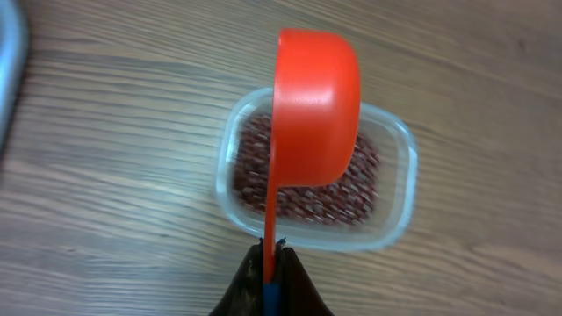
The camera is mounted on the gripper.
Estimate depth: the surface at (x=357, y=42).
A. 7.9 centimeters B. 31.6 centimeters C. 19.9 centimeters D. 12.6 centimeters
B. 31.6 centimeters
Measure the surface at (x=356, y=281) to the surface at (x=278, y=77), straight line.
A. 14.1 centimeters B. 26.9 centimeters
B. 26.9 centimeters
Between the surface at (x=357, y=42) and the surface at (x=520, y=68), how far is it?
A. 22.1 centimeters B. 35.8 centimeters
A. 22.1 centimeters
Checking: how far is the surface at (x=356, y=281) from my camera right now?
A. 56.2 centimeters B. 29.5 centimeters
B. 29.5 centimeters
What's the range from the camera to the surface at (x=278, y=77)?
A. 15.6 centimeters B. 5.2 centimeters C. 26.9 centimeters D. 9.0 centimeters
D. 9.0 centimeters
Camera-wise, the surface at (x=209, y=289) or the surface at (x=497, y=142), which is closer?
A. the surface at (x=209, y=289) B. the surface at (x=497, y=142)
A. the surface at (x=209, y=289)
